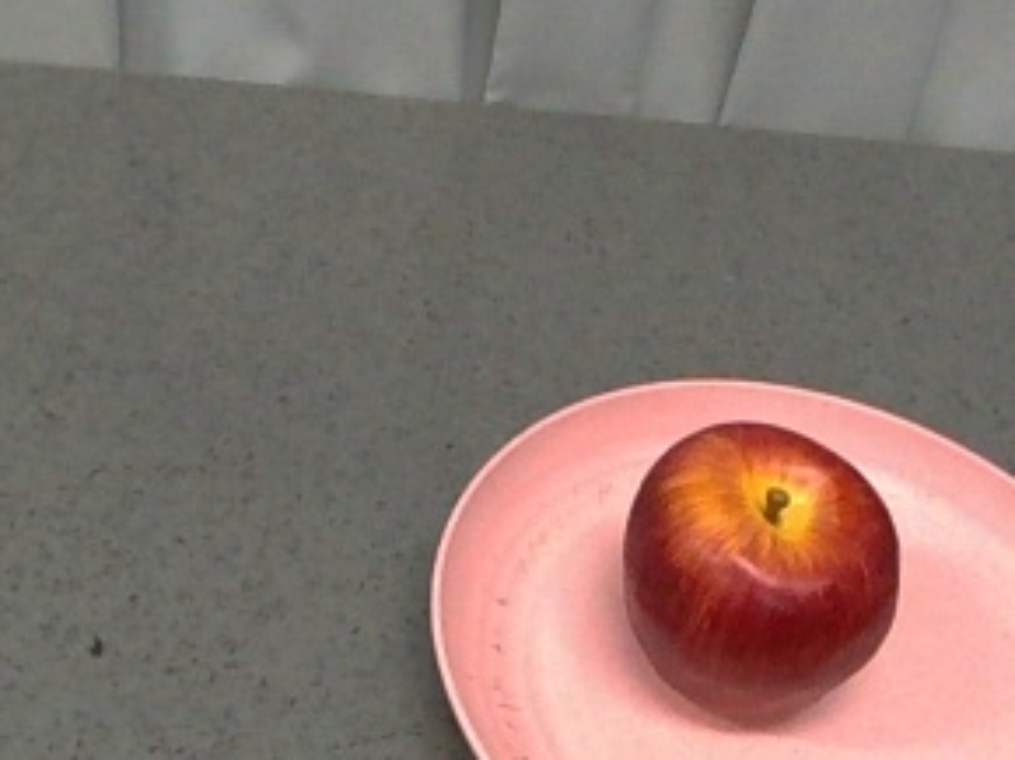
Is the apple neither right of the centre nor in the exact middle of the photo?
Answer: no
Within the frame, could more equal-width items be lined up side by side to the left of the apple than to its right?
Answer: yes
